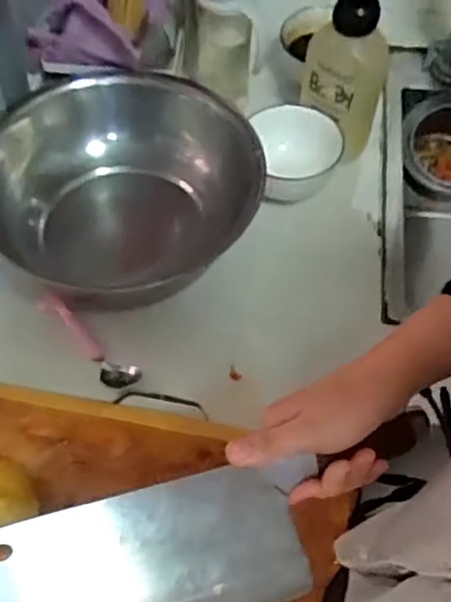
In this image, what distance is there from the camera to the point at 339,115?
777mm

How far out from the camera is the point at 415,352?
1.336 ft

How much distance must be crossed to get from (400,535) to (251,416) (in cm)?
27.8

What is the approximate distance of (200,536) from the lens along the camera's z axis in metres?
0.39

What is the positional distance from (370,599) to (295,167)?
54.3 cm

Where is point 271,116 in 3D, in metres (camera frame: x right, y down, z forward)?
(0.048, -0.192, 0.785)

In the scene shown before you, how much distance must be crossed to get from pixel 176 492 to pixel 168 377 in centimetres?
26.0

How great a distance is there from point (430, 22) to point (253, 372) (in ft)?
1.91

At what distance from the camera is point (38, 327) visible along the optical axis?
667 mm

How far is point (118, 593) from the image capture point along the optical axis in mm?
365

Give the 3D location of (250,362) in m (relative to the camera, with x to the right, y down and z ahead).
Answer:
(0.025, 0.066, 0.659)

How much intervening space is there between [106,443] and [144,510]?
7.74 inches

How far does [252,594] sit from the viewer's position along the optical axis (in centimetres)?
39.1

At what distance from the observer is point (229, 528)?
393 millimetres

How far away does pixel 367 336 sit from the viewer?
2.255 ft

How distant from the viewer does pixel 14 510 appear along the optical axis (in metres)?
0.48

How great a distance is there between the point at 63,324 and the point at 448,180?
550mm

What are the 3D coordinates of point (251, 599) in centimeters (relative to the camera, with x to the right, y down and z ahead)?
(1.7, 19.2, 39.0)

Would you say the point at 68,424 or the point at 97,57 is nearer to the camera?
the point at 68,424
